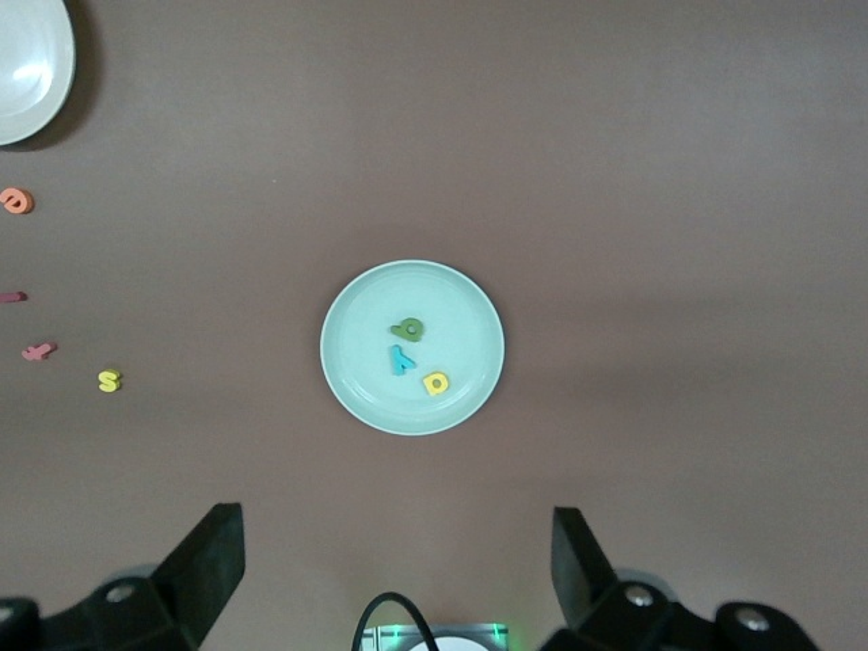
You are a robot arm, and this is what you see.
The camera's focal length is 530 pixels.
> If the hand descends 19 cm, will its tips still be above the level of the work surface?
yes
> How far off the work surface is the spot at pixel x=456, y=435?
The spot at pixel x=456, y=435 is 0.0 cm above the work surface.
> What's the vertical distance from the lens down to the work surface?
The camera is 56.8 cm above the work surface.
